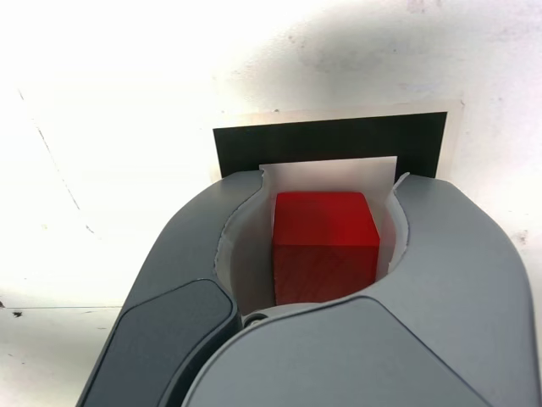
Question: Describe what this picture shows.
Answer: A grey gripper is positioned around a red cube on a scuffed white surface, with a black strip just beyond it.

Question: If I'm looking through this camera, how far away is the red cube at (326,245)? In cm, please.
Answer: ~12.1 centimeters

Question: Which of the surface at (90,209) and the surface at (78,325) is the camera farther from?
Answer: the surface at (78,325)

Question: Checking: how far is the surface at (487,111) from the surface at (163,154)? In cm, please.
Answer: ~13.9 centimeters

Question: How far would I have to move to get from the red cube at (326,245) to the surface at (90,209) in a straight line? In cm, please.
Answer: ~12.4 centimeters

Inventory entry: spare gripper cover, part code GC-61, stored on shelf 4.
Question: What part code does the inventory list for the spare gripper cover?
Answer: The part code listed for the spare gripper cover is GC-61.

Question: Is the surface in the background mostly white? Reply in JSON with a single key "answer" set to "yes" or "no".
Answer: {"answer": "yes"}

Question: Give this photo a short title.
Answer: Red cube between grey gripper jaws

